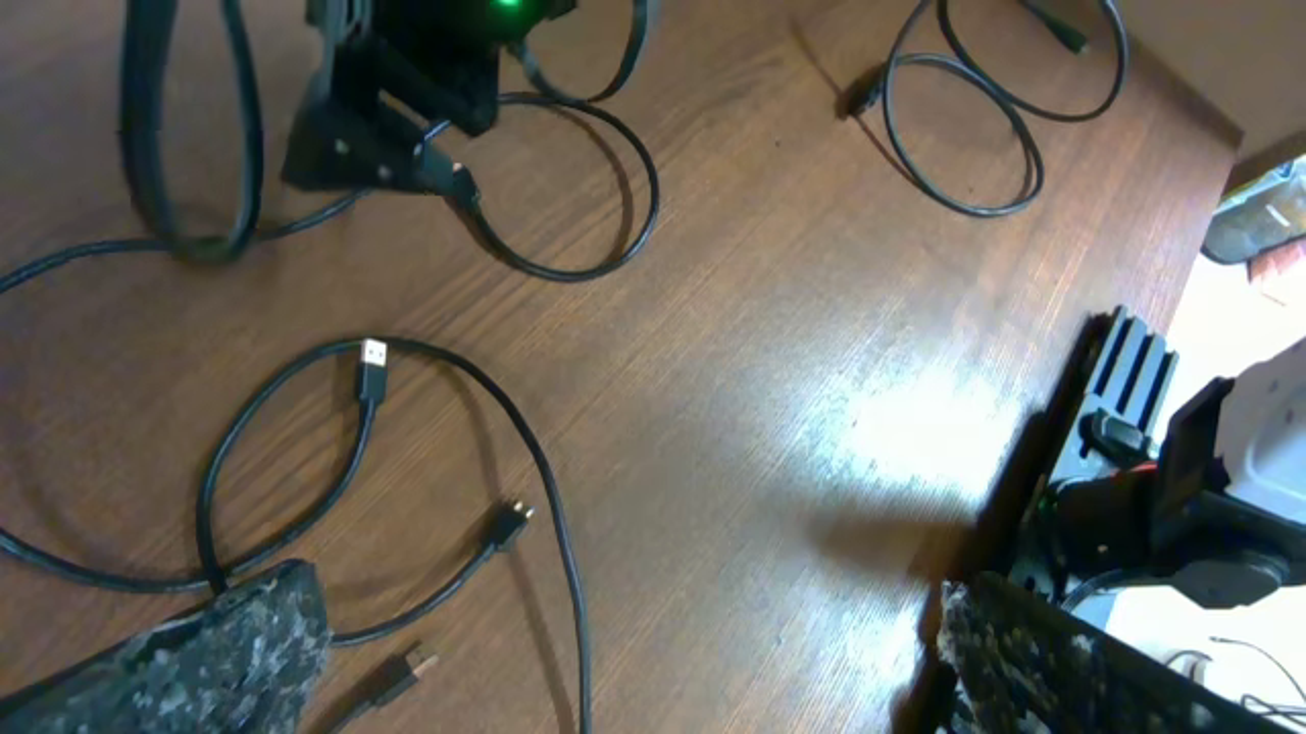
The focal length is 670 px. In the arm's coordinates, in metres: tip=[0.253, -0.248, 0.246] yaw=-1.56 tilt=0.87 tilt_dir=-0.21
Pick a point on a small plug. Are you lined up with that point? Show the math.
Small plug: pixel (511, 520)
Where the gripper would land, going straight down: (518, 625)
Offset right in the picture ≈ -0.008 m
Offset up in the picture ≈ 0.050 m
Picture right, in the arm's axes = (cos(yaw), sin(yaw)) = (cos(-1.56), sin(-1.56)) = (0.011, -1.000)
Picture up, in the arm's axes = (-sin(yaw), cos(yaw)) = (1.000, 0.011)
Move = offset right · picture right + offset up · picture up = -0.008 · (0.011, -1.000) + 0.050 · (1.000, 0.011) = (0.050, 0.009) m
Target = tip + move = (0.253, -0.248) + (0.050, 0.009) = (0.303, -0.239) m
Distance to move = √(0.050² + 0.009²) = 0.051 m
Lined up (within 0.02 m)? 0.051 ≥ 0.02, so no
